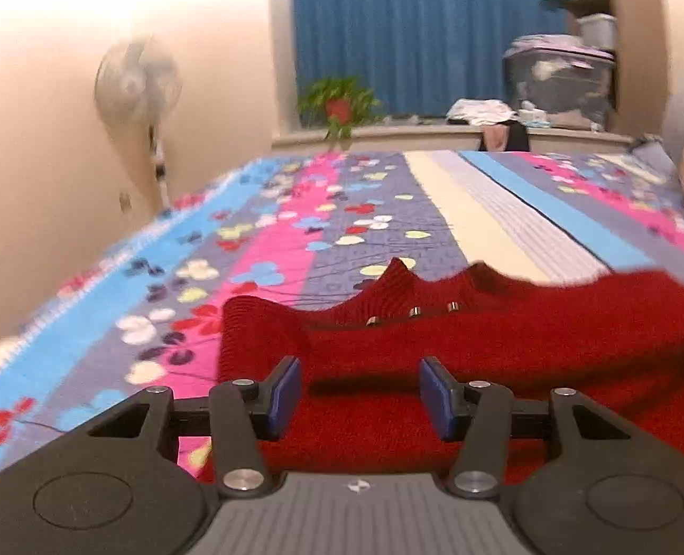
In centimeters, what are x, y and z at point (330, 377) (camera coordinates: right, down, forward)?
(-0.8, 6.5, 25.1)

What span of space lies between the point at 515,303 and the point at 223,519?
325mm

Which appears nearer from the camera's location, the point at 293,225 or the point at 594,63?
the point at 293,225

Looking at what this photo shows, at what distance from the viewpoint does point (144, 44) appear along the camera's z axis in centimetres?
135.1

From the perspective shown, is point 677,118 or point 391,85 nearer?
point 677,118

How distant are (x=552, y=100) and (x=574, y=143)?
0.855 ft

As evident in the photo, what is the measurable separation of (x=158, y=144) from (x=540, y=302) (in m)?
1.843

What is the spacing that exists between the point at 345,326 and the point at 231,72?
5.916ft

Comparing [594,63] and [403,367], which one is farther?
[594,63]

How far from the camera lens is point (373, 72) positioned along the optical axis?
2.230m

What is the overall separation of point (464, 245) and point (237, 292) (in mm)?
316

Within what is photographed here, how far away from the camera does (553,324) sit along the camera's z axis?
0.269m

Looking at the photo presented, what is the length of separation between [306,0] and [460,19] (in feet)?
3.223

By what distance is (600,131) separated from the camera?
173.0cm

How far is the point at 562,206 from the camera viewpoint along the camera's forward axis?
0.707 meters

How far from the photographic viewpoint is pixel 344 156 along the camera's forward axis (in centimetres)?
136.2

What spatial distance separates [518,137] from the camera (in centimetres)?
171.6

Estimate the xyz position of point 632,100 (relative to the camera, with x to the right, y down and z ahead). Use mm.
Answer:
(1571, -964, 1547)

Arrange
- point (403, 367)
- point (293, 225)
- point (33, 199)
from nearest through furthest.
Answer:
point (403, 367) < point (293, 225) < point (33, 199)

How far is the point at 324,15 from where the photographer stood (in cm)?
208.8

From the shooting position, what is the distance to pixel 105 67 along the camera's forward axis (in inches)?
53.37

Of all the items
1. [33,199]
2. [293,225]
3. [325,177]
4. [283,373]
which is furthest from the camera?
[33,199]

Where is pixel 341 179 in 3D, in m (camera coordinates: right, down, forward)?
(-0.003, -0.248, 0.982)
